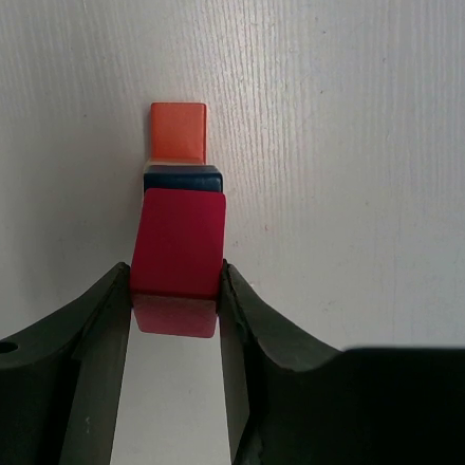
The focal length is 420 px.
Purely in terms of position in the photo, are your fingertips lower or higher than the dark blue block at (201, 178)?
Lower.

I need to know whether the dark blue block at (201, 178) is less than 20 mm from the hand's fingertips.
No.

